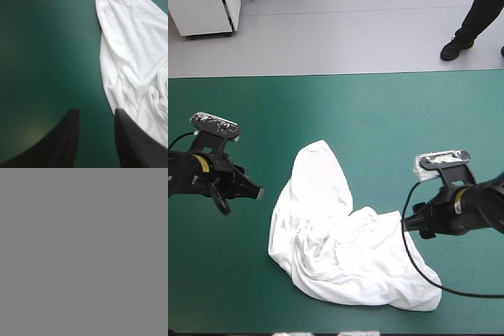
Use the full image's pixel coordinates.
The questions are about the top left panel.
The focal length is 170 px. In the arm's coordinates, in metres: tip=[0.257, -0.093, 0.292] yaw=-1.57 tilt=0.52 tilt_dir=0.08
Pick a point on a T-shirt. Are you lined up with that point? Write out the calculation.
T-shirt: pixel (143, 52)
Spot straight below the gripper: (103, 109)
Gap right in the picture ≈ 0.082 m
Gap up in the picture ≈ 0.107 m
Picture right, in the arm's axes = (cos(yaw), sin(yaw)) = (cos(-1.57), sin(-1.57)) = (0.001, -1.000)
Picture up, in the arm's axes = (-sin(yaw), cos(yaw)) = (1.000, 0.001)
Move = gap right × picture right + gap up × picture up = 0.082 × (0.001, -1.000) + 0.107 × (1.000, 0.001) = (0.107, -0.082) m
New position = tip + move = (0.257, -0.093) + (0.107, -0.082) = (0.364, -0.175) m
Length of the move = √(0.107² + (-0.082)²) = 0.135 m
Lined up (within 0.02 m)? 0.135 ≥ 0.02, so no
